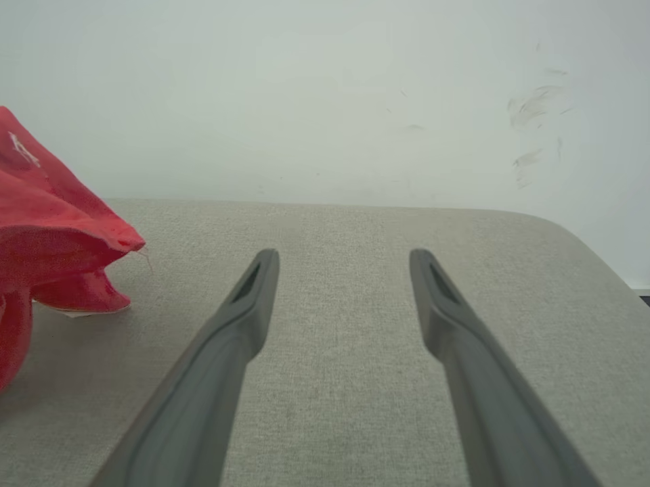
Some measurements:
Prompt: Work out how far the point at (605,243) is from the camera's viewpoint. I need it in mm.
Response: 659 mm

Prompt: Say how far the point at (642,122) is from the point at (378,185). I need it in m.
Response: 0.471 m

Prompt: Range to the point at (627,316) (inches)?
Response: 11.4 in

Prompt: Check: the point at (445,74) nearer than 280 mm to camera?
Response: No

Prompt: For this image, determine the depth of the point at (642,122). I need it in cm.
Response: 52.4 cm

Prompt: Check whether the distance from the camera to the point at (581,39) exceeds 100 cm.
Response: No

